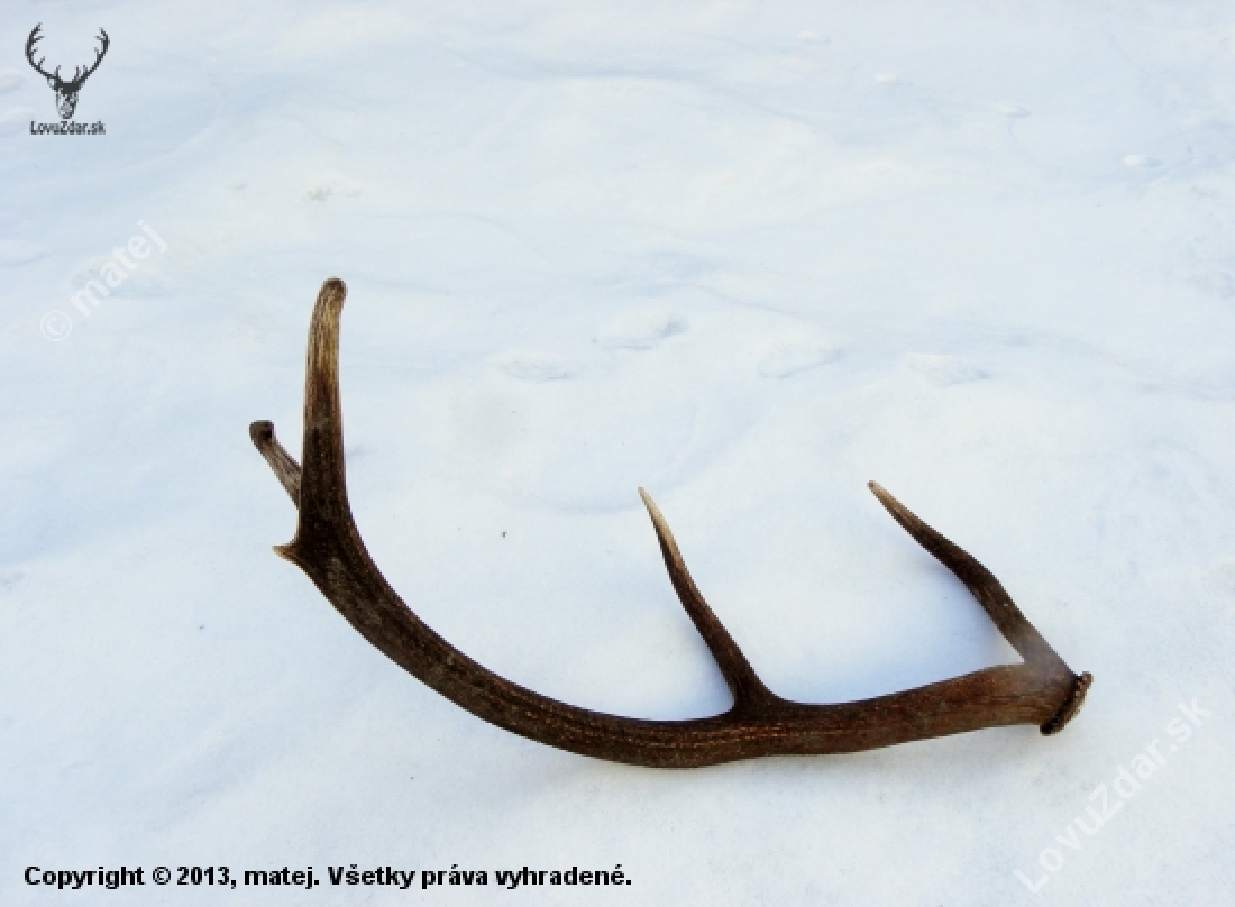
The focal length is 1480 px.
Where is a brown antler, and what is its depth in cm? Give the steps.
Location: (647, 737)
Edges: (297, 528), (1058, 730)
Apparent size = √((1058 − 297)² + (730 − 528)²) = 787 px
True size ≈ 58.0 cm
Depth = focal length × true size ÷ apparent size = 1480 × 58.0 ÷ 787 = 109.1 cm
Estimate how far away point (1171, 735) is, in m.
1.13
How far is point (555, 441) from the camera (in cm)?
137.0
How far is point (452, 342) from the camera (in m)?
1.49
